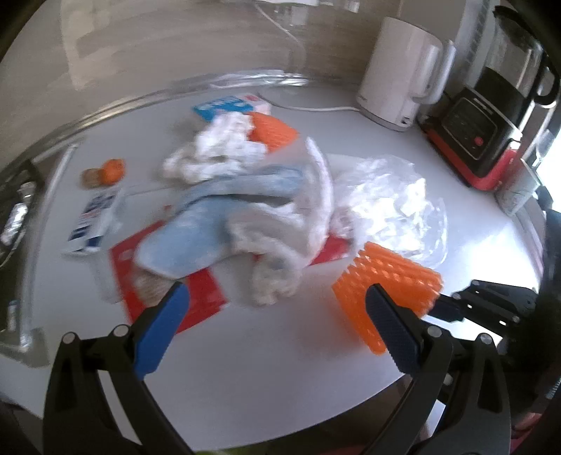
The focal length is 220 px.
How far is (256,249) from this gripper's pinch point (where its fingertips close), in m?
0.045

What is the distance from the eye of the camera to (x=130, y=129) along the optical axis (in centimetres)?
31.1

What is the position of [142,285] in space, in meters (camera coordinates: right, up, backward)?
(-0.128, -0.054, -0.171)

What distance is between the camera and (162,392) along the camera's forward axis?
0.122 metres

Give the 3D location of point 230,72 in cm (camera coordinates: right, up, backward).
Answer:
(-10.6, 35.2, -38.8)

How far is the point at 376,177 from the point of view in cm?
19.5

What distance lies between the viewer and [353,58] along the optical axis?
0.417m

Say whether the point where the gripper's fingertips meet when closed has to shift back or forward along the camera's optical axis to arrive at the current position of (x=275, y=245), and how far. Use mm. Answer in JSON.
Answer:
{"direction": "forward", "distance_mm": 34}

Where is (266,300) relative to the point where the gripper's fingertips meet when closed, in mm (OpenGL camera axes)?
(-8, -24, -38)

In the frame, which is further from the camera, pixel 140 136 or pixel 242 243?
pixel 140 136

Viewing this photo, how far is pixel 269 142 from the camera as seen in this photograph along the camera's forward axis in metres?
0.265

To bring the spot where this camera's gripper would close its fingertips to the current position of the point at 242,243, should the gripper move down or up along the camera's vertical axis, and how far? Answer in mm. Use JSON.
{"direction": "up", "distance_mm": 23}

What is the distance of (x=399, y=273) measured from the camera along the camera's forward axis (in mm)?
122

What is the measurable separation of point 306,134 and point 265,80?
0.234 meters

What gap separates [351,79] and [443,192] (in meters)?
0.408

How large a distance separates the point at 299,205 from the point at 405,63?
38.2 centimetres

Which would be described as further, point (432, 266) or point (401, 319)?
point (432, 266)

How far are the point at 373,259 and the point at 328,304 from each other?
0.231 ft

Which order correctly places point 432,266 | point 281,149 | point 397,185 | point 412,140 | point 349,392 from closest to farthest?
point 349,392 → point 397,185 → point 432,266 → point 281,149 → point 412,140

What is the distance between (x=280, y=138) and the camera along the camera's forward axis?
10.73 inches

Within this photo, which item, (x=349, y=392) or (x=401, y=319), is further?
(x=349, y=392)

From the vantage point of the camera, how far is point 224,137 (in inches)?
8.53

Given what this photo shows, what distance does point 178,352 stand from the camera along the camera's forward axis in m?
0.145

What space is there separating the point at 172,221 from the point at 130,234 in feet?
0.261

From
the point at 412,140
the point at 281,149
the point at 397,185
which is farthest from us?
the point at 412,140

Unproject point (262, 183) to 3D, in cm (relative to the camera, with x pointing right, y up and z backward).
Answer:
(-1.3, 3.8, -18.3)

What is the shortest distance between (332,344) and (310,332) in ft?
0.075
